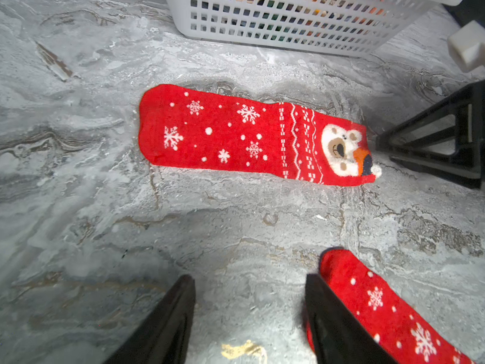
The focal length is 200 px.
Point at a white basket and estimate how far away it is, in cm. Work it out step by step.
Position in the image: (333, 27)
Edges: (177, 28), (403, 28)
Apparent size = 403 − 177 = 226 px
Actual size ≈ 27.5 cm
Depth = focal length × actual size / apparent size = 200 × 27.5 / 226 = 24.3 cm
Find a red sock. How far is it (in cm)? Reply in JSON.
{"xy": [205, 130], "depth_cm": 19.6}
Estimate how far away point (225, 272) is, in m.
0.160
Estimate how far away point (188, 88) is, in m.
0.216
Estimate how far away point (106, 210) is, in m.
0.155
